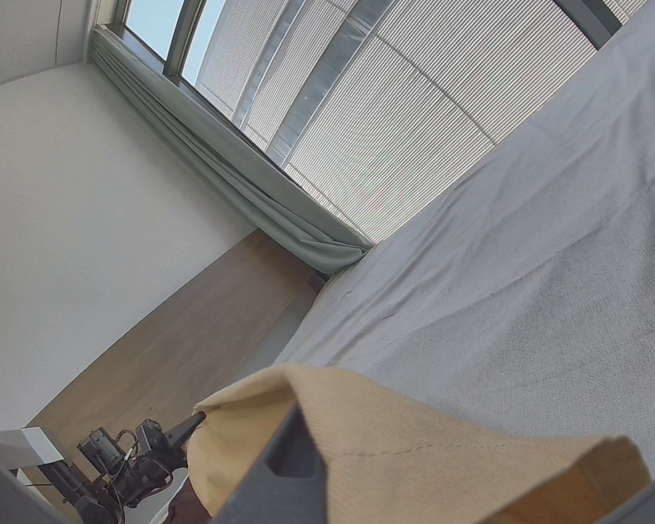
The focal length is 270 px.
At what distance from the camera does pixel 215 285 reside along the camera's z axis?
3.720 feet

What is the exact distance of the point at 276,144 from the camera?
1254 millimetres

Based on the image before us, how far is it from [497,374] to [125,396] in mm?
1054

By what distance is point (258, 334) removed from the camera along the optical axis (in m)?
1.120

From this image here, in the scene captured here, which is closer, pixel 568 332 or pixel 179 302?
pixel 568 332

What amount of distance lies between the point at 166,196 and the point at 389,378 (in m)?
1.377

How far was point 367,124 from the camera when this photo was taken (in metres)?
1.011

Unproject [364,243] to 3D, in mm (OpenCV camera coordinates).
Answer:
(172, -85, 1232)

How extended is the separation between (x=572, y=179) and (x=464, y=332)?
0.280 m

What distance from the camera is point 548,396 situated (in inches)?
6.23

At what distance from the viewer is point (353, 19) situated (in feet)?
2.618

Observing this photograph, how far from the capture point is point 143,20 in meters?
1.211

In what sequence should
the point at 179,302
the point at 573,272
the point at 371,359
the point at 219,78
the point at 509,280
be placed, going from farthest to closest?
the point at 219,78, the point at 179,302, the point at 371,359, the point at 509,280, the point at 573,272

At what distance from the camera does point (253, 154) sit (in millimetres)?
1180

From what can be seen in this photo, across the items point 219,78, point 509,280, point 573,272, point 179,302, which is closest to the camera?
point 573,272

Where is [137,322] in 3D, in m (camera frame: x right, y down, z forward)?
(-0.733, 0.247, 0.907)

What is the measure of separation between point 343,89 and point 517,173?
31.65 inches

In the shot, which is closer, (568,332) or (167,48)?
(568,332)

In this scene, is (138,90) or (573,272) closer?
(573,272)

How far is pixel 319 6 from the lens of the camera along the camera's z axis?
2.670ft

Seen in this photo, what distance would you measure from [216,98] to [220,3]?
0.527 m

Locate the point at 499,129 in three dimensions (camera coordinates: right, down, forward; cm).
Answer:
(64.6, -48.4, 81.1)

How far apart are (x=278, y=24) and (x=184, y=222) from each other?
104.8cm
